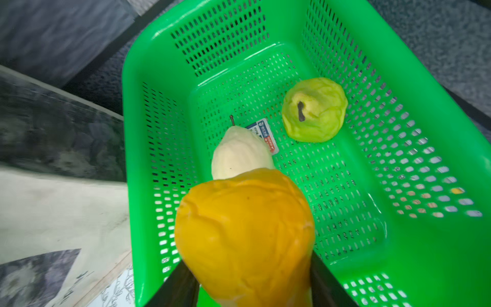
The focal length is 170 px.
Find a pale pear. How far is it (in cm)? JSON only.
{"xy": [239, 154], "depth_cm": 18.1}
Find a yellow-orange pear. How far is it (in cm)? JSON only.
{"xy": [244, 225], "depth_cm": 6.6}
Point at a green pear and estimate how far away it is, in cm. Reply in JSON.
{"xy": [313, 111], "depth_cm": 15.5}
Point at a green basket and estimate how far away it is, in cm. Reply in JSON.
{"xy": [438, 111], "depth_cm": 11.6}
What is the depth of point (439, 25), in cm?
16.3
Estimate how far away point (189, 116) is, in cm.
28.7
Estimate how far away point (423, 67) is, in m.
0.124
